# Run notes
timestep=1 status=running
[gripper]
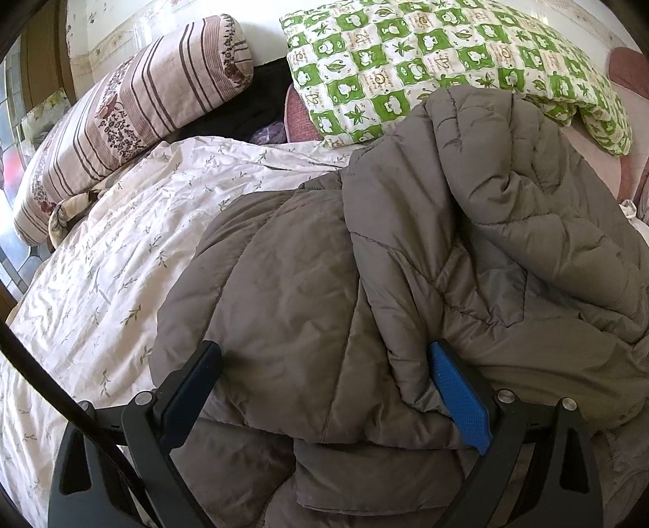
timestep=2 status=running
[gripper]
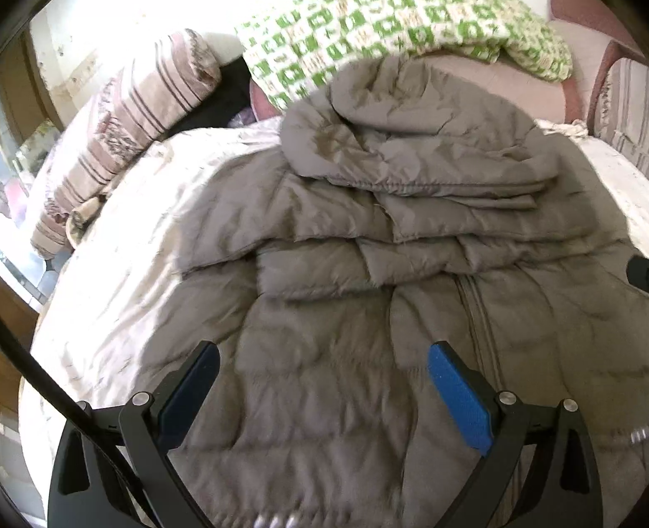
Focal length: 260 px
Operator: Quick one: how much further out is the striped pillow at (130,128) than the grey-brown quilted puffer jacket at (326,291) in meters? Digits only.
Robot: 0.227
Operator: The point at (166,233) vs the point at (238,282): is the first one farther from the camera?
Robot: yes
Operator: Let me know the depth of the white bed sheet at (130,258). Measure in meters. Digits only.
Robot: 0.304
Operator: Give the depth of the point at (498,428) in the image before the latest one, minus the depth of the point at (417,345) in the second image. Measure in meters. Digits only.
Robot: -0.089
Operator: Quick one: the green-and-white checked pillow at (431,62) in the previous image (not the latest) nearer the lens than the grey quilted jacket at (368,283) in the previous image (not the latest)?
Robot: no
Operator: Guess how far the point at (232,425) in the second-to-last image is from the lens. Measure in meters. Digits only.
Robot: 0.100
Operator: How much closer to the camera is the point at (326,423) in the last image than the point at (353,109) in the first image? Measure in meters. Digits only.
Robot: 0.175
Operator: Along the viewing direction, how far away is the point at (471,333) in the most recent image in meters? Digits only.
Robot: 0.137
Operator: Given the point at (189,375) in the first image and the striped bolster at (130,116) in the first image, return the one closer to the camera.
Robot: point at (189,375) in the first image
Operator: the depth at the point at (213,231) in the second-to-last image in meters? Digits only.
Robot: 0.180
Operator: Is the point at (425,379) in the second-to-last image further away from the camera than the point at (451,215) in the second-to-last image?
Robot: no
